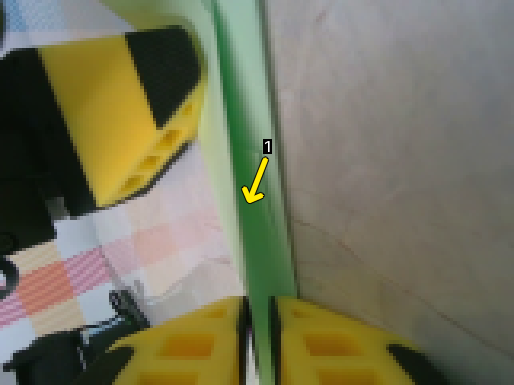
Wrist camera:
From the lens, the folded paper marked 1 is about 9 centimetres away.
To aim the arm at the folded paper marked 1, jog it 0 centimetres to the left and 3 centimetres up.
